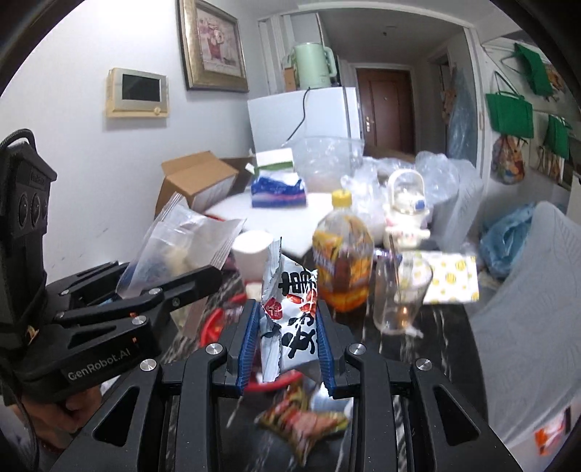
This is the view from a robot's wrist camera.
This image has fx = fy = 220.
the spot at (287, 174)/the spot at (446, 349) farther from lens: the spot at (287, 174)
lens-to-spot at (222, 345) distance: 0.078 m
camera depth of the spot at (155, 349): 0.076 m
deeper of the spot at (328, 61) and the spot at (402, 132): the spot at (402, 132)
